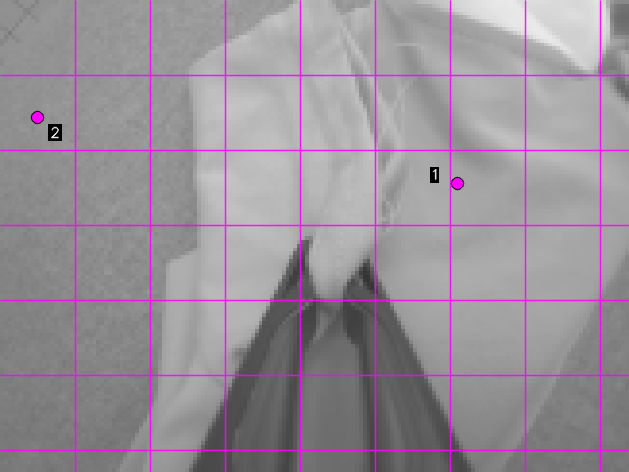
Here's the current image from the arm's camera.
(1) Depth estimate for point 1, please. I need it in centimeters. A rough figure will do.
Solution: around 11 centimeters
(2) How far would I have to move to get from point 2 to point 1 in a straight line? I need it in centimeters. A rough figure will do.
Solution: around 22 centimeters
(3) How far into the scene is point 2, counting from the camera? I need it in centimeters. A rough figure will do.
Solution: around 17 centimeters
